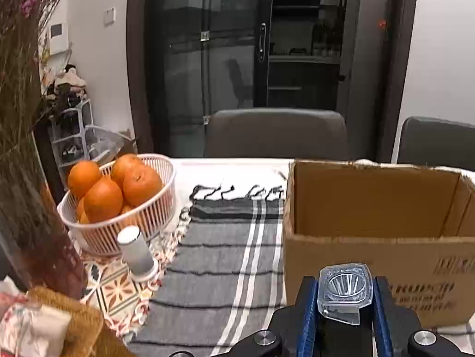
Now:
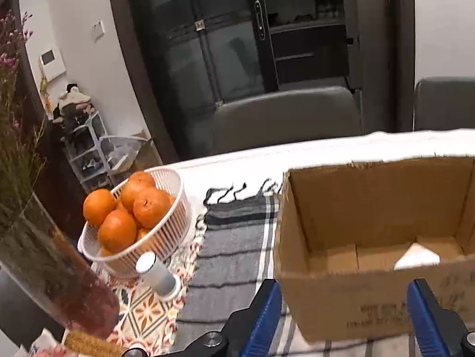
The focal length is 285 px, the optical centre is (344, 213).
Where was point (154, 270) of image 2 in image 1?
[135, 245]
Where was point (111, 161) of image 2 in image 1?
[91, 152]
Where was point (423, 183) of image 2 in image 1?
[413, 193]
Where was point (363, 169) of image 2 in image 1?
[362, 170]
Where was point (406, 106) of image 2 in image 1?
[386, 145]
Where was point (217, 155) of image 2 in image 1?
[206, 158]
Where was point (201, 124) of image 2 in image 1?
[185, 136]
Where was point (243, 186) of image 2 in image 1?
[231, 188]
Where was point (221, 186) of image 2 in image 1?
[209, 185]
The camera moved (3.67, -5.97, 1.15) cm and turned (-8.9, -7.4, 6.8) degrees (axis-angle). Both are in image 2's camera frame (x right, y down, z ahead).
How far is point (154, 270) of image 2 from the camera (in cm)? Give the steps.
Match in image 1: (135, 245)
Lens distortion: too large to triangulate
Estimated depth ~ 33.4 cm
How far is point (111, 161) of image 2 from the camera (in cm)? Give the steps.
Match in image 1: (91, 152)
Lens distortion: too large to triangulate
Estimated depth ~ 124.8 cm
